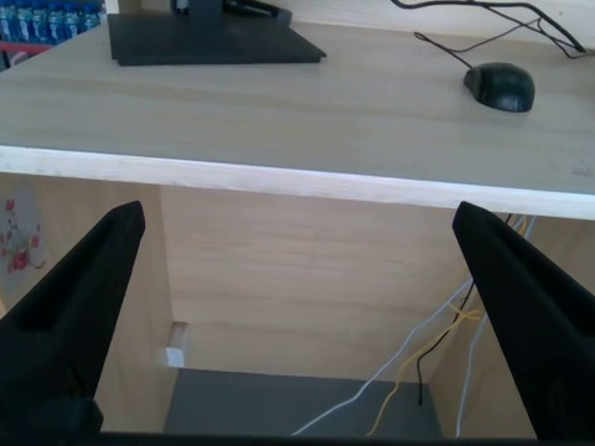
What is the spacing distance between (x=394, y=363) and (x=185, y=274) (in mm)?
592

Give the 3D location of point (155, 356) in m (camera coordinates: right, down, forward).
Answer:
(-0.296, 0.278, 0.818)

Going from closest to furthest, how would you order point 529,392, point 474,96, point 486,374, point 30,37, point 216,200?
1. point 529,392
2. point 474,96
3. point 216,200
4. point 486,374
5. point 30,37

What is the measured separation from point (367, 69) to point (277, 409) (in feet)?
2.90

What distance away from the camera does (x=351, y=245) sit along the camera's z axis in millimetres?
826

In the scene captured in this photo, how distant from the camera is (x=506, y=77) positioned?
36.8cm

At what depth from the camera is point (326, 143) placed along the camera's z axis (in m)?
0.28

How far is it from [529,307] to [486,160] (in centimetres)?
20.6

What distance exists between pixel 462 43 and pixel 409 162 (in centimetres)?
39.2

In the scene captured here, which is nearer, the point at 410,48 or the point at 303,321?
the point at 410,48

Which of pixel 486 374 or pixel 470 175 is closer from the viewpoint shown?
pixel 470 175

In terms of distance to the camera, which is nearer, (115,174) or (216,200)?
(115,174)

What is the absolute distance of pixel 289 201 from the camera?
0.76 meters

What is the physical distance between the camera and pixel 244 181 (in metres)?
0.24

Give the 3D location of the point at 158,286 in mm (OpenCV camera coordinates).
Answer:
(-278, 128, 788)

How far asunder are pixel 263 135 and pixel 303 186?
56 mm

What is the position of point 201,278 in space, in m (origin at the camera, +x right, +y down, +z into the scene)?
(-0.210, 0.120, 0.867)

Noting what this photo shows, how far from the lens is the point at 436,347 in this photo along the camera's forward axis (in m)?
1.02

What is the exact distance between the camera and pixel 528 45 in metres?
0.58

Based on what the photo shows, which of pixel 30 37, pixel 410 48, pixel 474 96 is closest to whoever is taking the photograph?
pixel 474 96

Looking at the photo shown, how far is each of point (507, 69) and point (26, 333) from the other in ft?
1.36

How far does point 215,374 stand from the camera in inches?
41.88

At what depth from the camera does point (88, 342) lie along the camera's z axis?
0.09 meters
